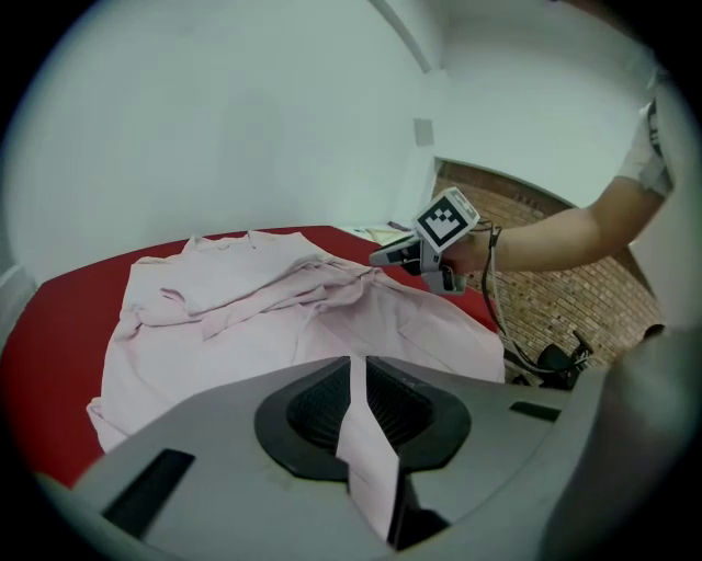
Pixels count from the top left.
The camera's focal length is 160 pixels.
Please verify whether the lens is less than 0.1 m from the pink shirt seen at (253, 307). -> nope
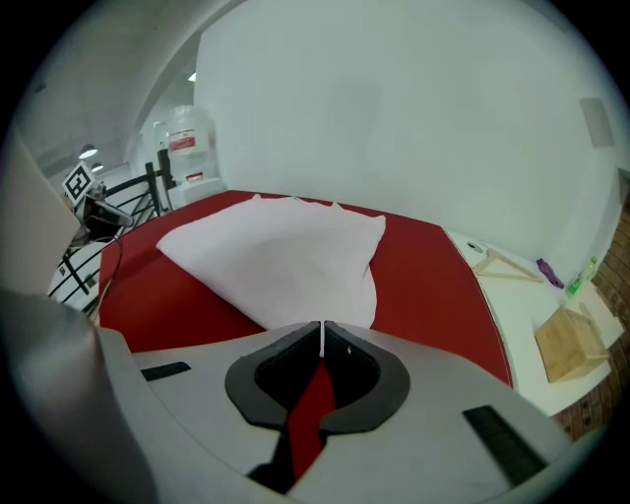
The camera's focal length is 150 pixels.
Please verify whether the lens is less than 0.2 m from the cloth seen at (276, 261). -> nope
